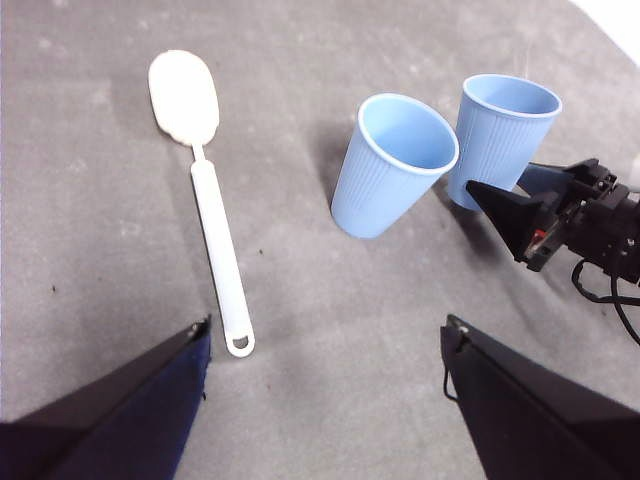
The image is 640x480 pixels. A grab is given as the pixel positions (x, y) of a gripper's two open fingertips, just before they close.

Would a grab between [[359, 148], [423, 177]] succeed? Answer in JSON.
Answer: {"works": false, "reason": "too_narrow"}

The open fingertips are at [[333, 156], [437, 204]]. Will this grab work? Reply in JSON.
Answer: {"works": true}

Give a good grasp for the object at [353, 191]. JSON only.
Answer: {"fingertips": [[340, 142], [443, 181]]}

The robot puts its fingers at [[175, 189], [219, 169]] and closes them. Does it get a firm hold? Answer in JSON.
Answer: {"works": true}

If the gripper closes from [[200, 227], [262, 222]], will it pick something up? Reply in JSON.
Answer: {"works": false, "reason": "off_balance"}

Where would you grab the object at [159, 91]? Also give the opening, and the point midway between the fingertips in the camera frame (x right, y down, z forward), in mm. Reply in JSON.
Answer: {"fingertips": [[167, 179], [222, 162]], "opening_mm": 52, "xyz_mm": [-113, -60, 391]}

